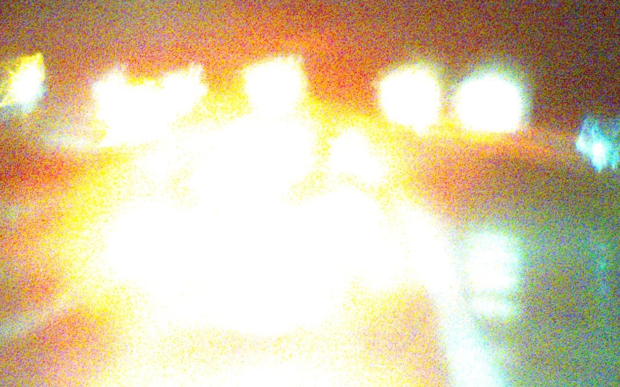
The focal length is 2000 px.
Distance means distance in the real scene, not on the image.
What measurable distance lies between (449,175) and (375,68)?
33.6ft

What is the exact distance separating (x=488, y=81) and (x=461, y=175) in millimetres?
3065

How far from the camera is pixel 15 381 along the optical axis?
45.8 feet

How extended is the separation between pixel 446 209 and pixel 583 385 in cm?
5919

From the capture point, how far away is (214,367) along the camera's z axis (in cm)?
1449

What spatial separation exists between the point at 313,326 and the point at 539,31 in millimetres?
48751

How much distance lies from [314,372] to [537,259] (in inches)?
1933

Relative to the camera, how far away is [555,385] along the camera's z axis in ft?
42.5

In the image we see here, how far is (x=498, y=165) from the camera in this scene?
6242cm

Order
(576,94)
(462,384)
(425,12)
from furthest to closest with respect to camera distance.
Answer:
1. (425,12)
2. (576,94)
3. (462,384)

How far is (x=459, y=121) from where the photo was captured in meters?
71.9

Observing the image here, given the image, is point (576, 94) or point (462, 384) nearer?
point (462, 384)

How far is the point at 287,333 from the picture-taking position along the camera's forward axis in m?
14.4

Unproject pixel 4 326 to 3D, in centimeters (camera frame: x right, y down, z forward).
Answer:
(-274, 118, 1807)

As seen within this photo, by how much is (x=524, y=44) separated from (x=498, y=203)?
5.00 meters

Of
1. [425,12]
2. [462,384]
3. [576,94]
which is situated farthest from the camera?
[425,12]

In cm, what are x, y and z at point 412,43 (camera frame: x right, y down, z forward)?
(370, -535, 7183)

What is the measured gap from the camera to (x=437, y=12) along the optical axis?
71634 millimetres

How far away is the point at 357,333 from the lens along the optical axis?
47.4 feet

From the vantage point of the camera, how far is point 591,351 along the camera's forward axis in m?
14.8

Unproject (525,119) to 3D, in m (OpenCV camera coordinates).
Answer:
(6.72, -2.31, 62.47)

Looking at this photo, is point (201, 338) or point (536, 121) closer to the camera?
point (201, 338)

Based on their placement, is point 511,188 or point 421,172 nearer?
point 511,188
